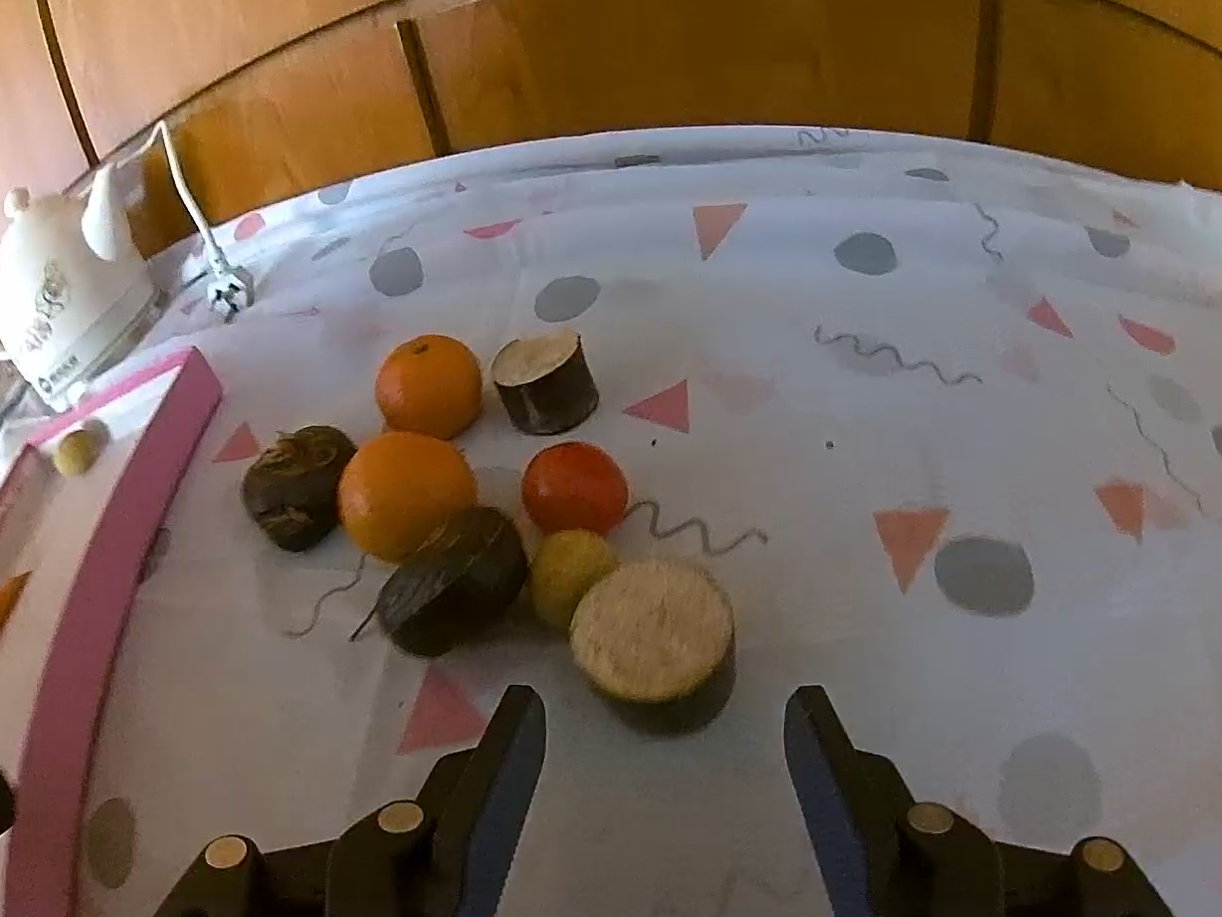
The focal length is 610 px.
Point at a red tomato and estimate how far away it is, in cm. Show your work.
Position in the image: (574, 485)
Endpoints: (521, 485), (627, 489)
Span in the image = √((627 - 521)² + (489 - 485)²) = 106 px
Physical span ≈ 3.0 cm
Distance from the camera = focal length · physical span / span in the image = 610 · 3.0 / 106 = 17.3 cm
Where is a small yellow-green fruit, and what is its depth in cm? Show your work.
Position in the image: (574, 557)
Endpoints: (535, 610), (595, 534)
Span in the image = √((595 - 535)² + (610 - 534)²) = 97 px
Physical span ≈ 2.4 cm
Distance from the camera = focal length · physical span / span in the image = 610 · 2.4 / 97 = 15.1 cm
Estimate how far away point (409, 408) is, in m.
0.19
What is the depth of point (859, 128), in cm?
33.6
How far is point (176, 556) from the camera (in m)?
0.18
